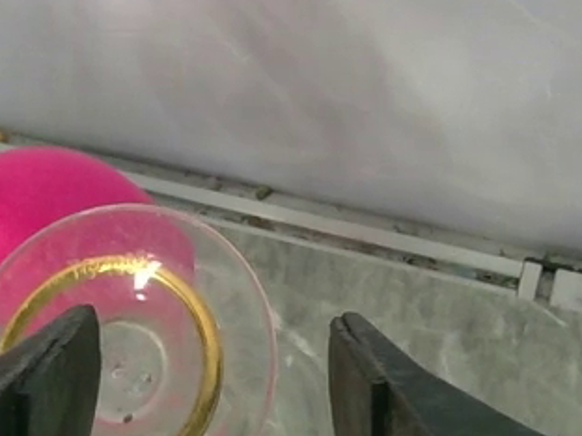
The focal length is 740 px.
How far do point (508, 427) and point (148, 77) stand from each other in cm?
36.7

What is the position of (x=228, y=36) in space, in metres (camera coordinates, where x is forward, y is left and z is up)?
(0.353, 0.030, 0.087)

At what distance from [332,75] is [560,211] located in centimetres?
16.1

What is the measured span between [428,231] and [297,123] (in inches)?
4.75

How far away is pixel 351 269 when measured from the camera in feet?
1.501

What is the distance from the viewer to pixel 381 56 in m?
0.333

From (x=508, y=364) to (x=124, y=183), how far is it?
0.250 metres

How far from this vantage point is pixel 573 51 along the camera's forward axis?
29.2 centimetres

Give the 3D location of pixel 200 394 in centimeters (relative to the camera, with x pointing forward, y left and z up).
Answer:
(14.4, 1.8, -3.5)

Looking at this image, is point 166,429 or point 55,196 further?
point 55,196

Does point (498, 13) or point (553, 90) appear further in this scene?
point (553, 90)

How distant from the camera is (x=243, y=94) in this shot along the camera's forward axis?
407 mm

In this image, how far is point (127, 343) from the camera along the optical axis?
5.90 inches

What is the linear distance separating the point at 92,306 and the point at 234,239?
329 millimetres

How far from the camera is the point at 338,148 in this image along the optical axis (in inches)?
17.05

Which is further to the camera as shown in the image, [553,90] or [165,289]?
[553,90]

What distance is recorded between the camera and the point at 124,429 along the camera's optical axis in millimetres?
144

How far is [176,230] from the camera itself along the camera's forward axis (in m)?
0.159

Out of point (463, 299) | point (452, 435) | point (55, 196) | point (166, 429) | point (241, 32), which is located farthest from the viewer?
point (463, 299)

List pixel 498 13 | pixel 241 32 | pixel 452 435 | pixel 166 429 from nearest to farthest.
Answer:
pixel 452 435
pixel 166 429
pixel 498 13
pixel 241 32

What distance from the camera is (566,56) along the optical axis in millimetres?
296

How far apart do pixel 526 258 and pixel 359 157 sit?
4.82 inches

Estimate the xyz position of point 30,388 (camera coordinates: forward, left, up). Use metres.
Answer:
(0.101, 0.037, -0.024)
